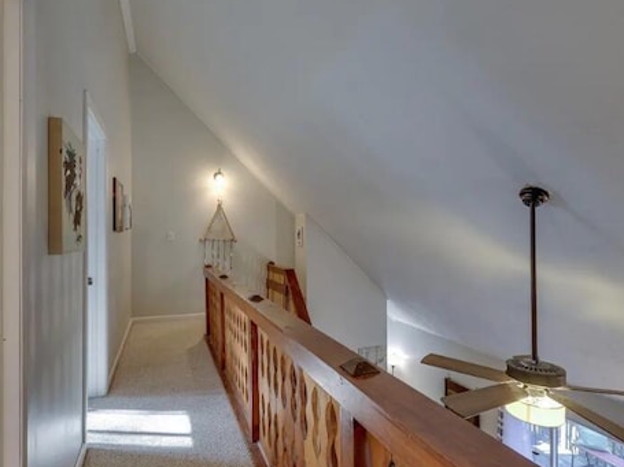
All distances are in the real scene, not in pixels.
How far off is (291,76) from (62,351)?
2127 millimetres

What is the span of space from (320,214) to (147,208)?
8.56 feet

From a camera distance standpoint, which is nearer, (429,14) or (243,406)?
(429,14)

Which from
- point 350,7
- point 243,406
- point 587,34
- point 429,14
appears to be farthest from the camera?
point 243,406

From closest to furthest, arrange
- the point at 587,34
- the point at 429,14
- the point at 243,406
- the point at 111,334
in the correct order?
the point at 587,34, the point at 429,14, the point at 243,406, the point at 111,334

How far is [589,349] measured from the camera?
9.04 feet

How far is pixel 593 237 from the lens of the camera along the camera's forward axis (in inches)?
76.4

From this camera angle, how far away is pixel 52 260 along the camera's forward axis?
159cm

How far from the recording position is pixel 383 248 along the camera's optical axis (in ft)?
13.2

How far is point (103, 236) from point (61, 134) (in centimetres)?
179

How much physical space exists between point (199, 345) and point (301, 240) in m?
2.00

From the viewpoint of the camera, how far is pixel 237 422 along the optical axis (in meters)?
2.46

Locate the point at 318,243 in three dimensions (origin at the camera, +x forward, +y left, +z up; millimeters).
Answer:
(5342, -88, -135)

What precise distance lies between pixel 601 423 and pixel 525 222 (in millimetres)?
995

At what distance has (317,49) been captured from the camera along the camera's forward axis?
7.48ft

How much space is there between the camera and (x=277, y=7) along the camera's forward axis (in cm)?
227

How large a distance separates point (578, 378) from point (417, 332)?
2.67 m

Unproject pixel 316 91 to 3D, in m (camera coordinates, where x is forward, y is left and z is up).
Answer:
(2.63, -0.02, 0.93)

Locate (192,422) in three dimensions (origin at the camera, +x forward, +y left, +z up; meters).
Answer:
(2.48, 0.76, -1.21)

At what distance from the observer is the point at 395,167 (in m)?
2.61

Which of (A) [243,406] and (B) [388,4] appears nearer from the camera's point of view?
(B) [388,4]

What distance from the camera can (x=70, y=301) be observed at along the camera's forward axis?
1.92 meters

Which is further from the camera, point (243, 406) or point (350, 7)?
point (243, 406)
